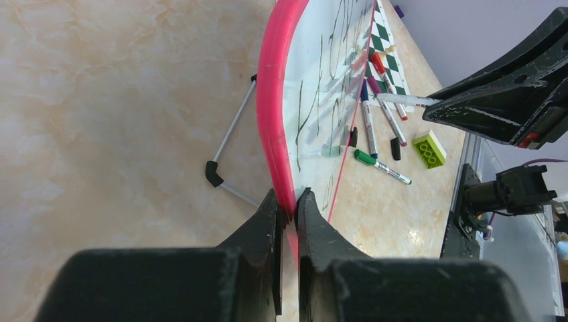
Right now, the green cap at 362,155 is 12.0 inches from the gripper tips.
